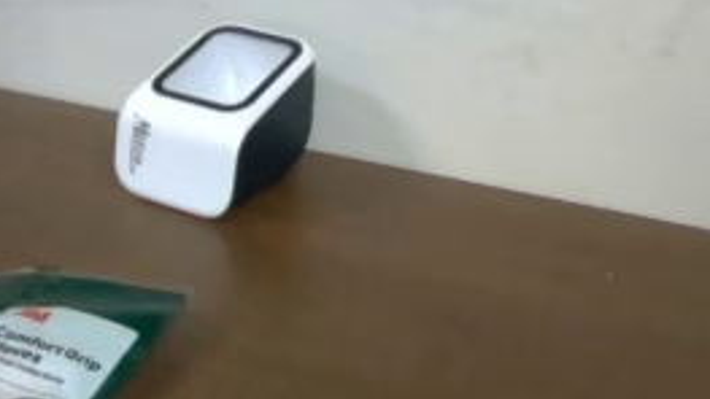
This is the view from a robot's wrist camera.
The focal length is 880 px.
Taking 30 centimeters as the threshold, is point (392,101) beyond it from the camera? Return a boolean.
True

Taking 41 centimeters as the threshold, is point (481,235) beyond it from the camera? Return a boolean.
True

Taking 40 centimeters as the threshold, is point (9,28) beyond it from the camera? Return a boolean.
True

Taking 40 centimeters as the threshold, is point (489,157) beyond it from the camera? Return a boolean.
True

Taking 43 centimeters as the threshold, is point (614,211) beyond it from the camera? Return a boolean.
True

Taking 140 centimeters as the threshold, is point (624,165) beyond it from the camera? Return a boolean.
False

